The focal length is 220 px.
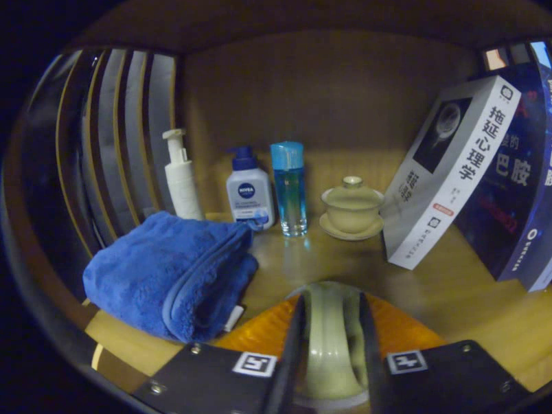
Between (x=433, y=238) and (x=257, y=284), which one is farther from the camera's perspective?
(x=257, y=284)

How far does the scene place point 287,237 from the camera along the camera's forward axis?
1.006 ft

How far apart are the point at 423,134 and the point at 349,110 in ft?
0.389

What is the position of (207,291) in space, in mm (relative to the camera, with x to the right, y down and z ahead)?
(-57, 72, 157)

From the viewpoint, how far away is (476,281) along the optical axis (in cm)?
14.8

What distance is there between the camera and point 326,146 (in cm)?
32.9

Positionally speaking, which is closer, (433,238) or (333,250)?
(433,238)

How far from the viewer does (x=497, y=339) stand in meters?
0.079

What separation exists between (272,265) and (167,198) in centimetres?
21.5

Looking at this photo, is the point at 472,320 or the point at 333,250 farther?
the point at 333,250

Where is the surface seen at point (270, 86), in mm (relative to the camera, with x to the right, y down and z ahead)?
(-21, -214, 306)

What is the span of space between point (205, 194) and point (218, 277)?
268mm

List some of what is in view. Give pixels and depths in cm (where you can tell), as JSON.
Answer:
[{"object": "wooden countertop", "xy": [474, 299], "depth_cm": 13.2}, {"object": "blue cap", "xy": [243, 163], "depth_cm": 29.9}, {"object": "clear blue bottle", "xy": [290, 189]}, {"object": "white pump bottle", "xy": [182, 178], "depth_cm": 30.4}, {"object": "pale green ceramic cup", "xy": [329, 329], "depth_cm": 10.0}, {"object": "saucer", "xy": [360, 236], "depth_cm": 25.6}]

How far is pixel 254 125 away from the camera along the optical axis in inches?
13.40

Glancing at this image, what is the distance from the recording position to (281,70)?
29.0cm

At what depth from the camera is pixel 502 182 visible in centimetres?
14.1

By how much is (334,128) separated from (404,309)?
0.291m

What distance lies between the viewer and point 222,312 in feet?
0.556
